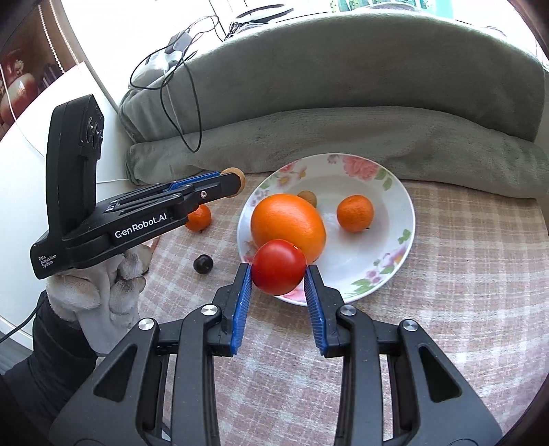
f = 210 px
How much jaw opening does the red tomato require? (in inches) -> Around 1.1 in.
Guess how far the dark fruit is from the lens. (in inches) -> Around 9.1 in.
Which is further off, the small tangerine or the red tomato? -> The small tangerine.
